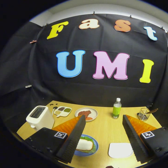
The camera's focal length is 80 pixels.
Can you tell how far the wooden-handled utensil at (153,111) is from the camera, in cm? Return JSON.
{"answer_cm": 34.9}
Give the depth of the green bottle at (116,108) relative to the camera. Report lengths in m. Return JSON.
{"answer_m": 0.504}
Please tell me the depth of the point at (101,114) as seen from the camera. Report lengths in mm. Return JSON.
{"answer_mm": 630}
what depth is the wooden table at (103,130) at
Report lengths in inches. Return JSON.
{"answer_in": 16.8}
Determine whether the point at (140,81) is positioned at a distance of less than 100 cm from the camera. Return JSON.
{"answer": true}
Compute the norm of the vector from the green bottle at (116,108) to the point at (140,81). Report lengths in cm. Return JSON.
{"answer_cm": 44.3}
